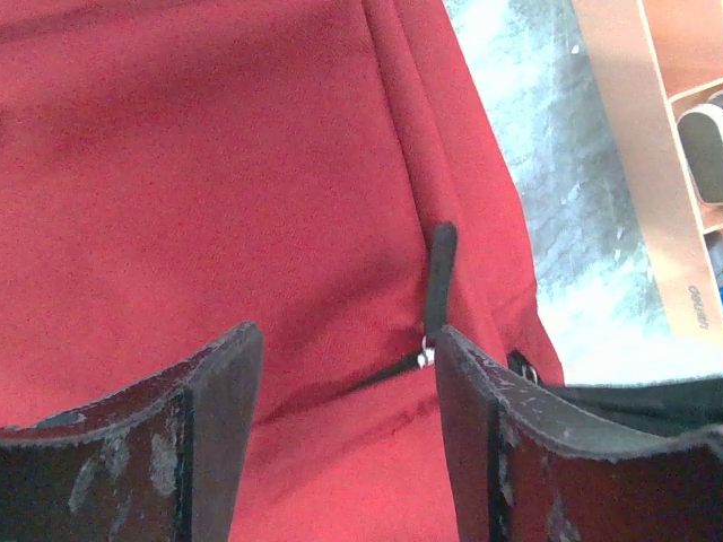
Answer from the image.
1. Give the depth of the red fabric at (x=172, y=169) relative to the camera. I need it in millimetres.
Around 164 mm
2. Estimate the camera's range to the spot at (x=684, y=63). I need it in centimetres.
Around 26.3 cm
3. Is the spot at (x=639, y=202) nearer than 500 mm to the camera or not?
Yes
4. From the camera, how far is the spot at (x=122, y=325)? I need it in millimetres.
Around 162 mm
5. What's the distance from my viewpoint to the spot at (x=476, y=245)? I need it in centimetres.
Around 21.5 cm
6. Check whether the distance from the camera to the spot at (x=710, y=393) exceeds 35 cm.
No
